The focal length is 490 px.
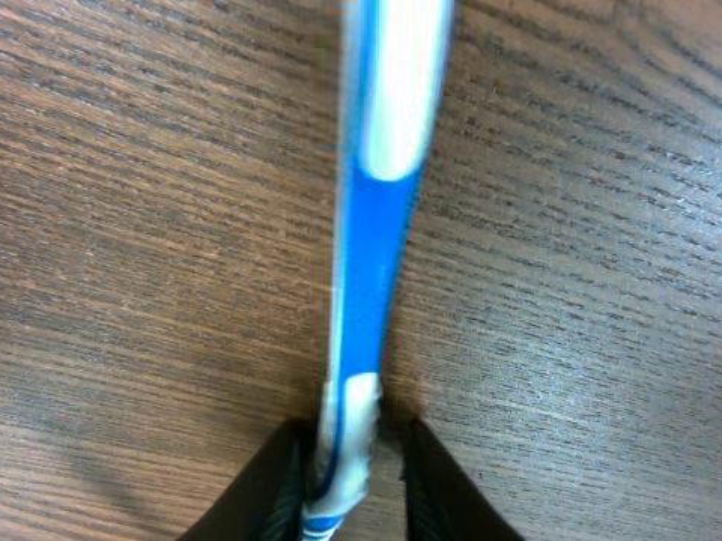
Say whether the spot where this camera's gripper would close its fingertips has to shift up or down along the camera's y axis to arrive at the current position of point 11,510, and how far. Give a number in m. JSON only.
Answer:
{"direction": "down", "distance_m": 0.020}

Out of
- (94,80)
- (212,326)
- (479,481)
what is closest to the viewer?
(94,80)

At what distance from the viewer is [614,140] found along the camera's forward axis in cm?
6.7

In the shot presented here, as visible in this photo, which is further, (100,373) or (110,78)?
(100,373)

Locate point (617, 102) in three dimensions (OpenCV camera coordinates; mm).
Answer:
(34, -22, 64)

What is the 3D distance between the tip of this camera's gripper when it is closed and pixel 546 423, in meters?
0.038

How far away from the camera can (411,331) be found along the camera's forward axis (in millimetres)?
83

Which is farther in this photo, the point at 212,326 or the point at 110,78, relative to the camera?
the point at 212,326

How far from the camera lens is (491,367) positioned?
0.088 m

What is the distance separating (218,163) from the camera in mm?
67

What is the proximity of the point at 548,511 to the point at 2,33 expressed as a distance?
5.20 inches

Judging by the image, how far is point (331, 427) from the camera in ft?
0.300

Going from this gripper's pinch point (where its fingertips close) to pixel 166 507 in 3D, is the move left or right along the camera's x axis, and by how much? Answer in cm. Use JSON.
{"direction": "left", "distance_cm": 4.2}

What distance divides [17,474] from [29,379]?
30 millimetres

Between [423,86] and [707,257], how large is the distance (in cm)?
5.4

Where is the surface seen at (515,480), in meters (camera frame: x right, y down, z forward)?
(0.033, 0.046, 0.105)

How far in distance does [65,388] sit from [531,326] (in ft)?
0.278

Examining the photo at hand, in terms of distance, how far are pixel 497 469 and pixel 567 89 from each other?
3.04 inches

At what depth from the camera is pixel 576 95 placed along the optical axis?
0.063 meters

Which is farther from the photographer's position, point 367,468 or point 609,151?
point 367,468

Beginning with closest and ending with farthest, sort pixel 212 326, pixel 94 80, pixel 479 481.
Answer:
pixel 94 80 < pixel 212 326 < pixel 479 481

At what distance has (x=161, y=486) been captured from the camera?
104 mm

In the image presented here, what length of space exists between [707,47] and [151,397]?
0.334ft

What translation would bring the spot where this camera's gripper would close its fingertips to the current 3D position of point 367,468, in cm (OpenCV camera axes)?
(0.3, 0.6, 0.4)

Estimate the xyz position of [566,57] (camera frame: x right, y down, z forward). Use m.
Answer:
(0.026, -0.027, 0.061)

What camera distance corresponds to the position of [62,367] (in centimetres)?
8.6

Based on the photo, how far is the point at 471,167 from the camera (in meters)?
0.068
